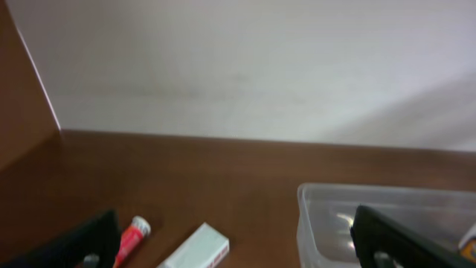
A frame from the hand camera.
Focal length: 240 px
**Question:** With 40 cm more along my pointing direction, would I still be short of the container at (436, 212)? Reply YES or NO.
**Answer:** NO

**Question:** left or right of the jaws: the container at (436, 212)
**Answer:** right

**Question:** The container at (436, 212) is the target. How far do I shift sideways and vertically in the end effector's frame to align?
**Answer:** 30.5 cm to the right / 19.8 cm down

